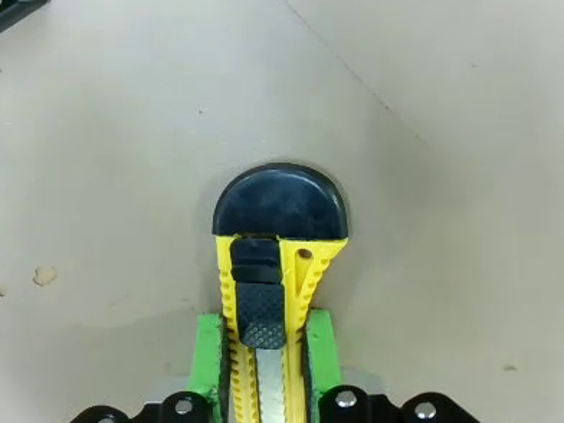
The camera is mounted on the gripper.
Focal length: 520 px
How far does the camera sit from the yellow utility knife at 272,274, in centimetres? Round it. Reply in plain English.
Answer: From the lens, the yellow utility knife at 272,274 is about 13 centimetres away.
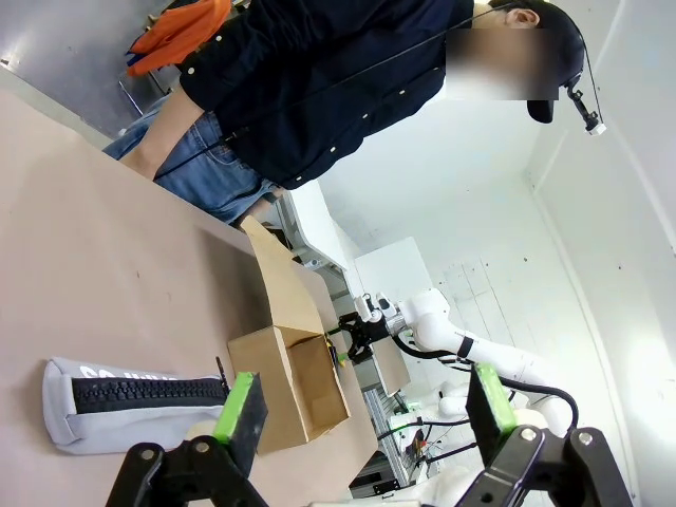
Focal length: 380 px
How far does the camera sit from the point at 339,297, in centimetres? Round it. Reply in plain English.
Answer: From the lens, the point at 339,297 is about 320 centimetres away.
